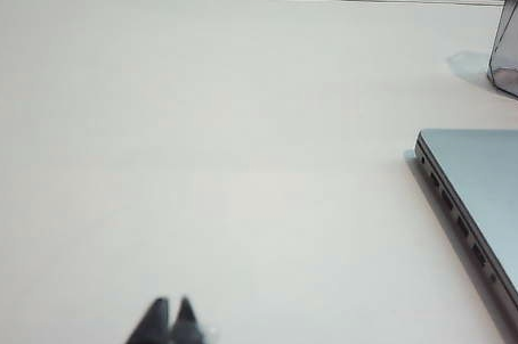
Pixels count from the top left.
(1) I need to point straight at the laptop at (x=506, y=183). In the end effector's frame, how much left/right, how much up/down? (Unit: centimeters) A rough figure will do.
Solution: Go 18 centimeters right and 12 centimeters down.
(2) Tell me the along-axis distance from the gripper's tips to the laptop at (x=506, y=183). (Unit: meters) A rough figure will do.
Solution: The laptop at (x=506, y=183): 0.20 meters.
